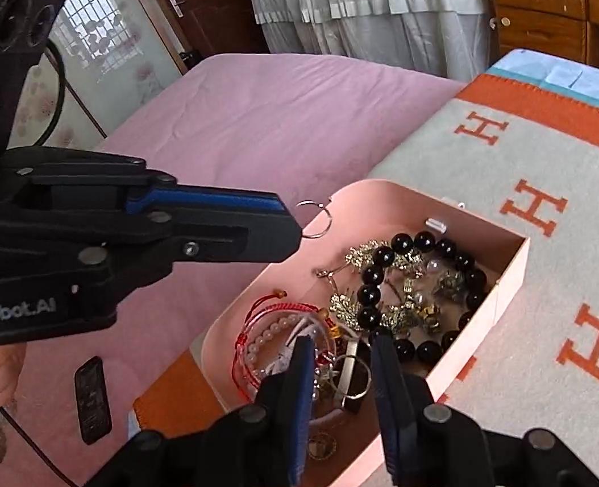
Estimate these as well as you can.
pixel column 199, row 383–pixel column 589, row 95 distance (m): 0.49
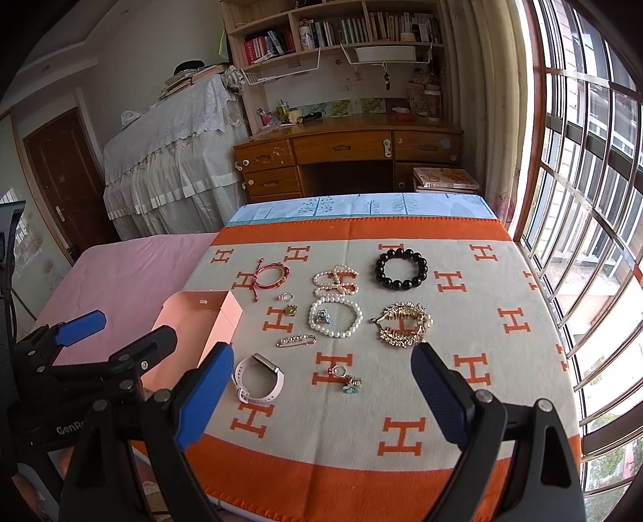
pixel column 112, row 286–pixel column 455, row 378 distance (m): 1.16
